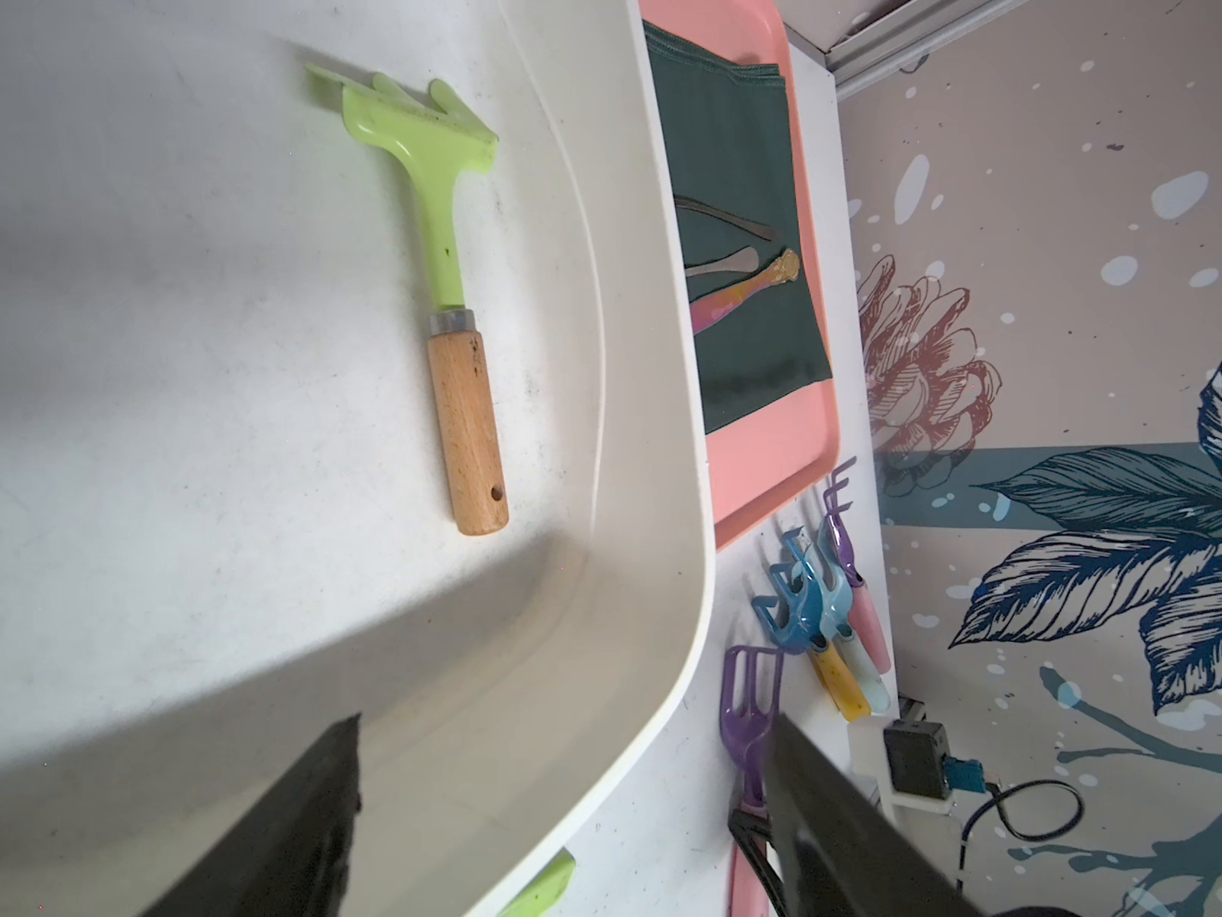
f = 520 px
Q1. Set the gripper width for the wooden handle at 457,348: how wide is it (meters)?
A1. 0.022 m or so.

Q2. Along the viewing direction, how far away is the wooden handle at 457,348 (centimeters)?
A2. 20.6 cm or so.

